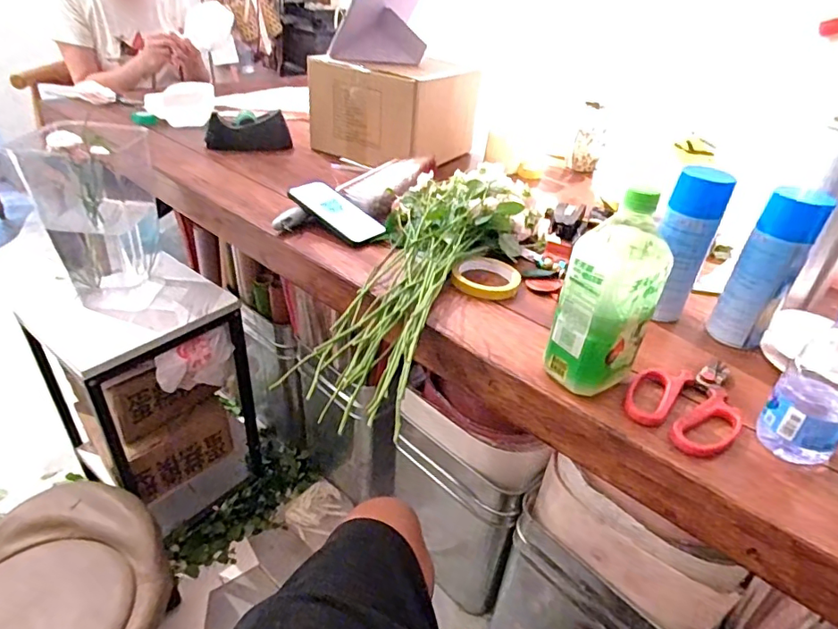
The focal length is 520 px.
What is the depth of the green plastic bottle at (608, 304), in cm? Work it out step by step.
Opposite edges: (649, 187), (567, 390)
Real size across the line of sight: about 22.1 cm
Size in the image = sqrt((649 - 567)^2 + (390 - 187)^2) = 219 px
Depth = focal length * real size / size in the image = 520 * 22.1 / 219 = 52.5 cm
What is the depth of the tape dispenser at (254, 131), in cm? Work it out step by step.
Opposite edges: (204, 134), (290, 133)
Real size across the line of sight: about 18.6 cm
Size in the image = sqrt((290 - 204)^2 + (134 - 133)^2) = 86 px
Depth = focal length * real size / size in the image = 520 * 18.6 / 86 = 112.5 cm
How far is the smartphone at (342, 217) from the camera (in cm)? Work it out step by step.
Opposite edges: (299, 186), (373, 239)
Real size across the line of sight: about 14.8 cm
Size in the image = sqrt((373 - 299)^2 + (239 - 186)^2) = 91 px
Depth = focal length * real size / size in the image = 520 * 14.8 / 91 = 84.6 cm
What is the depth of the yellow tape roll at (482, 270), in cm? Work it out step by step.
Opposite edges: (452, 270), (519, 285)
Real size across the line of sight: about 9.7 cm
Size in the image = sqrt((519 - 452)^2 + (285 - 270)^2) = 69 px
Depth = focal length * real size / size in the image = 520 * 9.7 / 69 = 73.1 cm
